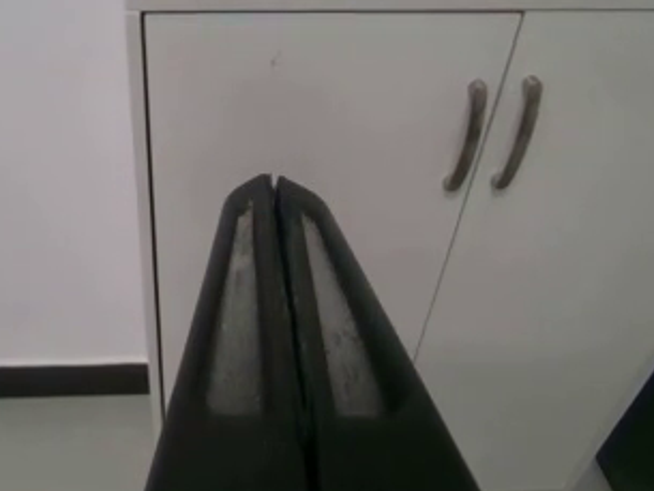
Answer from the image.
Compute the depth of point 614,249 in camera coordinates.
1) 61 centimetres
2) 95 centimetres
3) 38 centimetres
1

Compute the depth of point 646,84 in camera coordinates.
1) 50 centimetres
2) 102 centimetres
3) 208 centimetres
1

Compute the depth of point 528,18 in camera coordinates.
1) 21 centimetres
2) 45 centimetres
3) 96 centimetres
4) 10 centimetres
2

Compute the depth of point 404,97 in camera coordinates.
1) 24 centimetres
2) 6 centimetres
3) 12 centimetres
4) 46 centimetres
4

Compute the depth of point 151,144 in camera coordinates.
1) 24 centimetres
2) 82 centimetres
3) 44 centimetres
3

